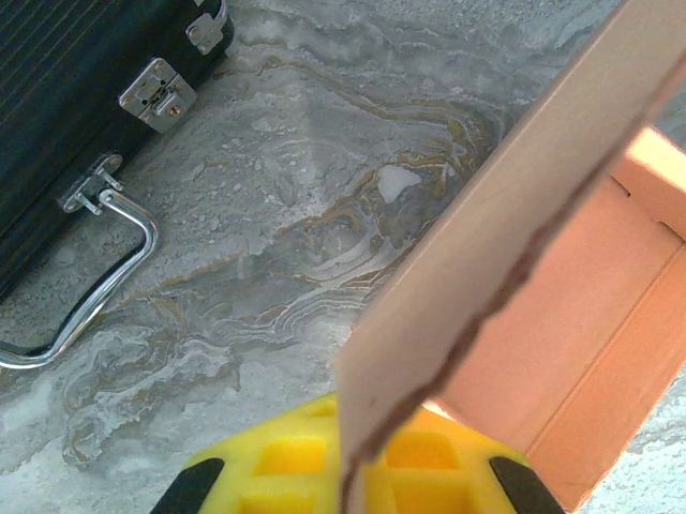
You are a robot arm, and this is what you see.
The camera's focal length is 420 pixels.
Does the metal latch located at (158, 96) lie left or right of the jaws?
left
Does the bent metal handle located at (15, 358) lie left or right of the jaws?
left
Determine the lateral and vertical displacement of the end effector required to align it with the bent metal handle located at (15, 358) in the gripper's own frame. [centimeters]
16.6 left, 6.1 down
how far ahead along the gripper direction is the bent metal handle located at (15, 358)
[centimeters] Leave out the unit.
9.3
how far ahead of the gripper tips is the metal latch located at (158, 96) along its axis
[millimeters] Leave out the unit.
129
